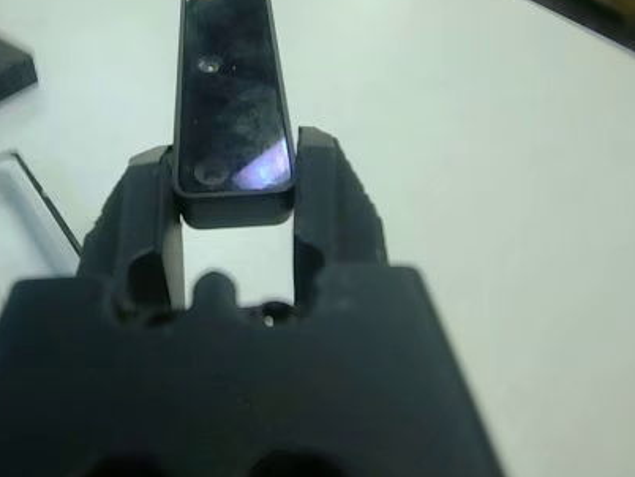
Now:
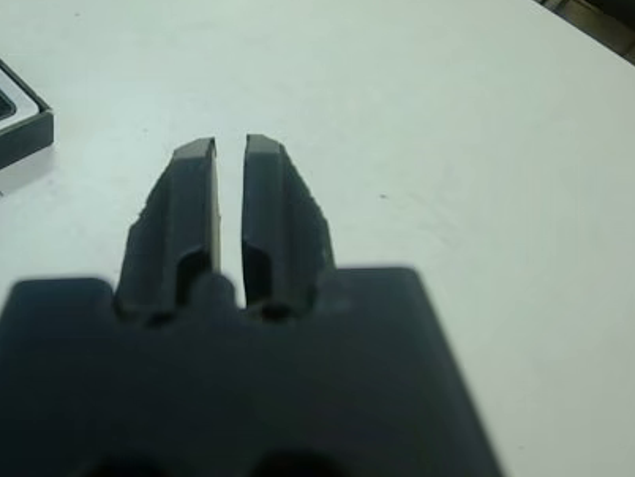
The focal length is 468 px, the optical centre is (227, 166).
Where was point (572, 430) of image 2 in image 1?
out of view
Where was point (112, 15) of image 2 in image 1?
hidden
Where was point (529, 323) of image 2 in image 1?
out of view
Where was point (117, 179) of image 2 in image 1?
hidden
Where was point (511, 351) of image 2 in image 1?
out of view
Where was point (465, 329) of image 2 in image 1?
out of view
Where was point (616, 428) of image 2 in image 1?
out of view
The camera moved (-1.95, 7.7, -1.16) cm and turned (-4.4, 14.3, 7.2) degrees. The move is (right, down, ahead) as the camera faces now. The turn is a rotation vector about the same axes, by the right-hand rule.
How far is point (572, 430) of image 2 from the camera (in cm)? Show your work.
Same point in image 1: out of view, so can't triangulate
Depth: about 19.9 cm
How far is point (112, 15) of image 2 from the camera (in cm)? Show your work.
Same point in image 1: hidden, so can't triangulate
Depth: about 28.9 cm
